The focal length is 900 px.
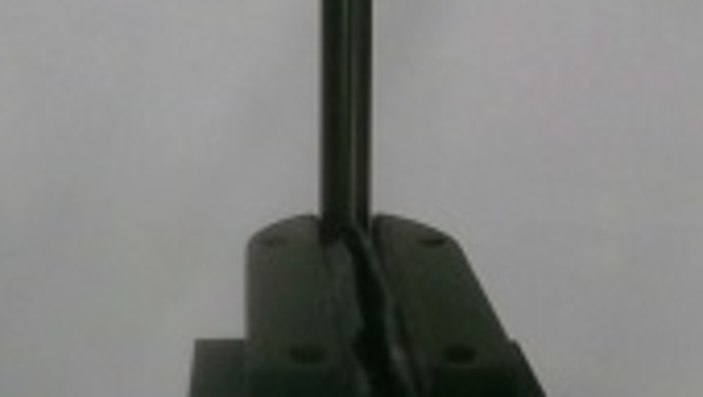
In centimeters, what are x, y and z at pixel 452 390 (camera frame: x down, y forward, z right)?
(1.6, 7.6, 0.8)

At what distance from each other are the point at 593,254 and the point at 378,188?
45 millimetres

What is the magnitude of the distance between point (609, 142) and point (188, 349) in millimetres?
99

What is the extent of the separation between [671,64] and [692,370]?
0.229ft

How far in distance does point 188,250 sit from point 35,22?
57 mm

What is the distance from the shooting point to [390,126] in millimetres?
185

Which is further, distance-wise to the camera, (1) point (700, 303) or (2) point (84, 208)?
(1) point (700, 303)

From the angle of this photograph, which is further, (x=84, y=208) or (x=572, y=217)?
(x=572, y=217)

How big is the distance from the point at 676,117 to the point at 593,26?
27 mm

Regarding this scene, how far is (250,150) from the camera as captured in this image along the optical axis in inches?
6.90

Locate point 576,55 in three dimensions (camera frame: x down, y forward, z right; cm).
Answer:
(-3.1, 20.3, 4.9)

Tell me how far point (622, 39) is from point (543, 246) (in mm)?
56

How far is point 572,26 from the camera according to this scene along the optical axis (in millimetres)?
207

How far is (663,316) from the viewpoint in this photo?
0.182 m

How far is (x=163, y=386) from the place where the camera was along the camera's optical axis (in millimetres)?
152

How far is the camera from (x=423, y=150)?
0.605ft

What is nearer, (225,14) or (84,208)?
(84,208)

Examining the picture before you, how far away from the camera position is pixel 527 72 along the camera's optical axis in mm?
198

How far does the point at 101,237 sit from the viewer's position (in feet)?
0.528

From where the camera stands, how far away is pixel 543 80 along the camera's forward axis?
19.9 cm

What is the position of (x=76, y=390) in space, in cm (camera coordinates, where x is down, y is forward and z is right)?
(3.3, 14.9, -4.7)
